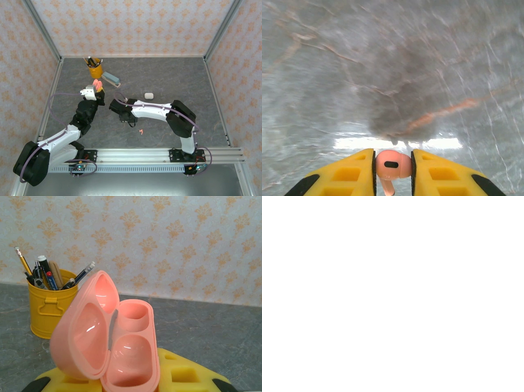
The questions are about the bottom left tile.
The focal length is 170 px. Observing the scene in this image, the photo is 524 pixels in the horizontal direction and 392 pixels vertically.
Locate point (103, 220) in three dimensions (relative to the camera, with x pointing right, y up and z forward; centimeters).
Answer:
(-7.8, 20.3, 48.2)

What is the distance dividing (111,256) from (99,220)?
4.19 inches

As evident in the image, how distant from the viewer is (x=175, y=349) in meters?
0.402

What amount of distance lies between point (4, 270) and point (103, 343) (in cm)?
56.4

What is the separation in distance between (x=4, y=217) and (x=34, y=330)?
31.0 cm

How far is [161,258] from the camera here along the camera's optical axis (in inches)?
22.55

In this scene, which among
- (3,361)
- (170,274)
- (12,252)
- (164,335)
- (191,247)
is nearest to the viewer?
(3,361)

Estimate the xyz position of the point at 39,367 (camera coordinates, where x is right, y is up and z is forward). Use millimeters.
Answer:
(-155, -125, 290)

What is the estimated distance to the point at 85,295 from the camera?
0.230ft

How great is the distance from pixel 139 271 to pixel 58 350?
1.761ft

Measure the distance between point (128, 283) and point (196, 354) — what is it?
0.999ft

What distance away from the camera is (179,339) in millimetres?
435

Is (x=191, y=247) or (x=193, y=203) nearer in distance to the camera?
(x=193, y=203)

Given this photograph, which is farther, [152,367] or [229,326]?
[229,326]

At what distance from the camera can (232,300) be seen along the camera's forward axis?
725 mm

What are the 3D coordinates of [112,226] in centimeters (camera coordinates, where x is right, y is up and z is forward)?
(-5.3, 19.2, 49.3)

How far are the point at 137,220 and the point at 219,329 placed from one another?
1.306 ft

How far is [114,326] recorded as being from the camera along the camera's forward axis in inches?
3.24

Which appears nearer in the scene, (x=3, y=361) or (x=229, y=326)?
(x=3, y=361)

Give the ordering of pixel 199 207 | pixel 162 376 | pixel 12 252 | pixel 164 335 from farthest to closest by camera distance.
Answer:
pixel 199 207, pixel 12 252, pixel 164 335, pixel 162 376

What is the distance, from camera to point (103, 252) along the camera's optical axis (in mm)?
526

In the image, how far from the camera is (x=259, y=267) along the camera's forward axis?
666 millimetres

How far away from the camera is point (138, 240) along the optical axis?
0.527m
